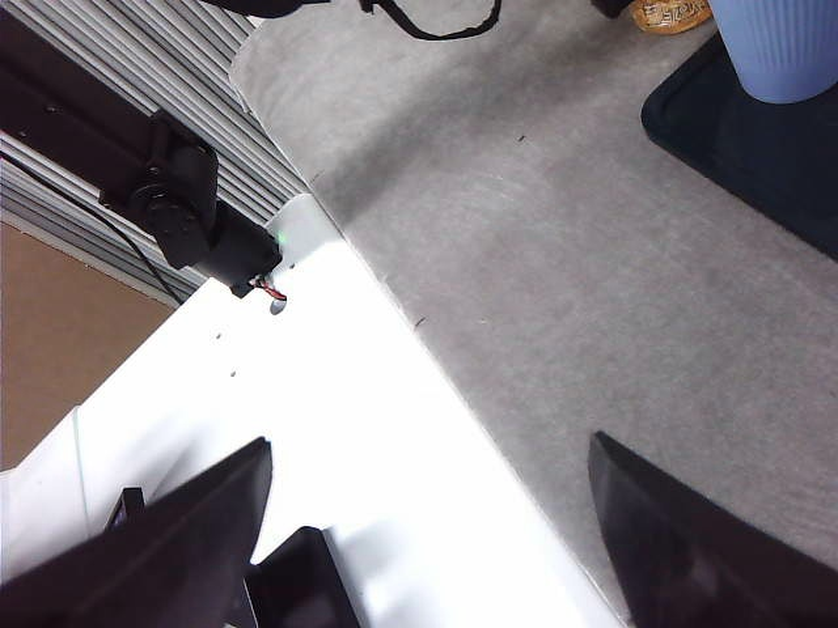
the blue cup offset left or right ... right by 172 millimetres
tool tip to the blue cup along axis ... 215 millimetres
